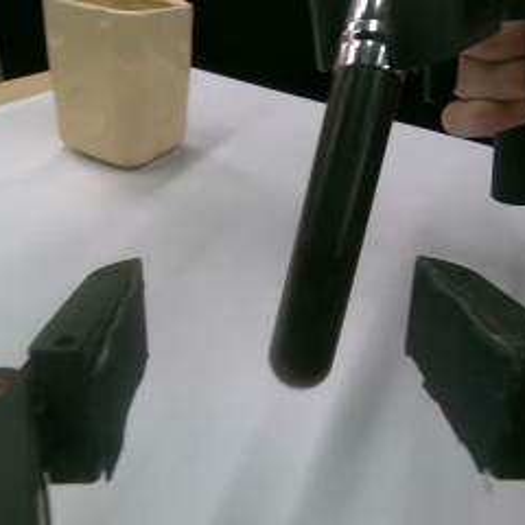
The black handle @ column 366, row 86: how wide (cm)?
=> around 1.5 centimeters
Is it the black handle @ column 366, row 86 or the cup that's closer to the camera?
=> the black handle
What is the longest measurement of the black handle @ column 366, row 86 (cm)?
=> around 7.5 centimeters
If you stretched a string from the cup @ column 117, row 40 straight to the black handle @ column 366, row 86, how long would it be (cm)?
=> around 23.8 centimeters
